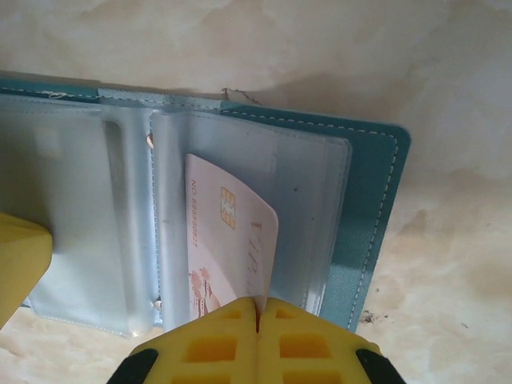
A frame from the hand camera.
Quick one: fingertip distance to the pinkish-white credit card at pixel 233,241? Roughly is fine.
Around 2 cm.

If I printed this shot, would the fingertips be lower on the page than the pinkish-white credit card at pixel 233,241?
Yes.

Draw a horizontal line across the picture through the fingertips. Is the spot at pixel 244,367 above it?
No.

